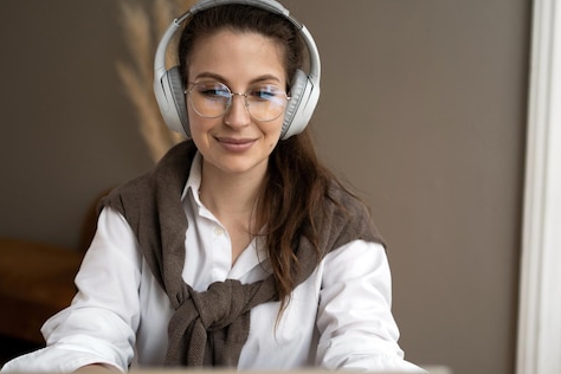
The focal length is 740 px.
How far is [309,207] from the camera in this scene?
1.33 metres

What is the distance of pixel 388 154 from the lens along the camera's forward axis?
2.89m

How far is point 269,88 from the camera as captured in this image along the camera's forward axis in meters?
1.27

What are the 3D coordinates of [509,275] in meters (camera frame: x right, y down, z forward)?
(0.84, 0.33, 2.71)

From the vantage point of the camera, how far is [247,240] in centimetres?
138

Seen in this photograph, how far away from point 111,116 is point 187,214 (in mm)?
2380

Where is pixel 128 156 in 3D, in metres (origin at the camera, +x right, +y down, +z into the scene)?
(-0.74, -0.15, 3.61)

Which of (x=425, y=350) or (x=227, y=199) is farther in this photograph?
(x=425, y=350)

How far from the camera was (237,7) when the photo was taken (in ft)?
4.30

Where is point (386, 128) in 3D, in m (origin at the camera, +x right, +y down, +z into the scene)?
(0.41, -0.23, 2.88)

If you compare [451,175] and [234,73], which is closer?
[234,73]

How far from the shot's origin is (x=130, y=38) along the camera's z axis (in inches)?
136

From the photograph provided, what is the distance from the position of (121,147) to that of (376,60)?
1412mm

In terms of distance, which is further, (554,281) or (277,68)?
(554,281)

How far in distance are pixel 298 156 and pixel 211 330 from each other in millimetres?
371

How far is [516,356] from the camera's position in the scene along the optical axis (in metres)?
2.71

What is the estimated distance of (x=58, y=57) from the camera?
3.83 m

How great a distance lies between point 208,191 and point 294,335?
1.04 feet

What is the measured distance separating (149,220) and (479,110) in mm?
1701

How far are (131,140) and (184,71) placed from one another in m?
2.28

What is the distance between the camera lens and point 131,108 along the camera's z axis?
11.8 ft
